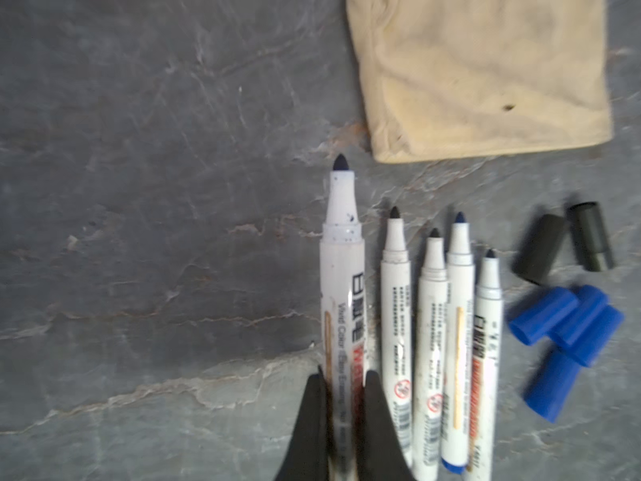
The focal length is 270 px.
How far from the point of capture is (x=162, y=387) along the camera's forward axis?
0.425 ft

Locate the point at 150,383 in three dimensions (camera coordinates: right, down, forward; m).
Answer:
(-0.076, 0.060, 0.129)

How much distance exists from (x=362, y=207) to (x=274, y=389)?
0.307 ft

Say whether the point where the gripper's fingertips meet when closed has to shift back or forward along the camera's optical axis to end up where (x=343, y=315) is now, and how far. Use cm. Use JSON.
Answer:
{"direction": "back", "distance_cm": 2.1}

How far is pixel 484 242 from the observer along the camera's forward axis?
0.14 meters

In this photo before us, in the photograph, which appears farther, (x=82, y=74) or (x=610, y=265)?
(x=610, y=265)

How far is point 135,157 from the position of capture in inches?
4.66

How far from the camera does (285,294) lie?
0.13 m

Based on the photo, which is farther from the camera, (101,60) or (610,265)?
(610,265)

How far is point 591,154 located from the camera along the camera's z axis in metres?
0.14

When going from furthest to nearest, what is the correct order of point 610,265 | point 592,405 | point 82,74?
1. point 592,405
2. point 610,265
3. point 82,74

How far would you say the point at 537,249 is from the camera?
0.13 meters

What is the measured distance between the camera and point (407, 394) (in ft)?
0.42

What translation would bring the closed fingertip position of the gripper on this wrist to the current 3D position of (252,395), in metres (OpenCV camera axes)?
(-0.038, 0.020, 0.039)

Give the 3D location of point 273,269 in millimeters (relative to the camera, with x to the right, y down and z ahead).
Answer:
(-22, 12, 129)

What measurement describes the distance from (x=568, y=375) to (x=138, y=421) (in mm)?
218

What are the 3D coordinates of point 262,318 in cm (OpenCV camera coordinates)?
(-2.7, 3.4, 13.1)

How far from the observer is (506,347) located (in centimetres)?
14.7

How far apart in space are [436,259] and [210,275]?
10.5cm

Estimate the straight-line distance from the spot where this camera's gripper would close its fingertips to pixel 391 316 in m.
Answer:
0.04

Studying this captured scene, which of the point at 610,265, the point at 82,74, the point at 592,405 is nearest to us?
the point at 82,74

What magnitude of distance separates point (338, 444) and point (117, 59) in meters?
0.15

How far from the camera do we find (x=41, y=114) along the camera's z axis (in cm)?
11.4

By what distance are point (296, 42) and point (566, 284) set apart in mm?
187

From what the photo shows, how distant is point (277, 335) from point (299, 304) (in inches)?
0.68

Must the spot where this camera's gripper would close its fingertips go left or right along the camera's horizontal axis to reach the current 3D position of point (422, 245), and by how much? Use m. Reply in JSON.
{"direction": "right", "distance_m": 0.047}

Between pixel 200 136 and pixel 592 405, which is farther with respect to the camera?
pixel 592 405
